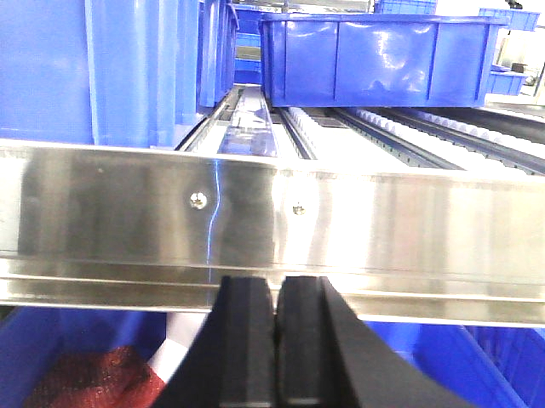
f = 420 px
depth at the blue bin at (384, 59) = 85.5 centimeters
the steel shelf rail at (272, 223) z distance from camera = 24.3 centimeters
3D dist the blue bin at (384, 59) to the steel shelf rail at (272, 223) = 71.3 centimeters
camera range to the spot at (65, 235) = 23.6 centimeters
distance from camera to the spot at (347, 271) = 25.2 centimeters
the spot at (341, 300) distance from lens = 9.6 centimeters
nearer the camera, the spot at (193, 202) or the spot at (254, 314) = The spot at (254, 314)
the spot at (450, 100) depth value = 90.5 centimeters
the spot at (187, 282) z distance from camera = 25.1 centimeters
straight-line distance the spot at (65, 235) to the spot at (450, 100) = 86.2 centimeters
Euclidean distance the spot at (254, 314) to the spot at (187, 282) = 17.2 centimeters
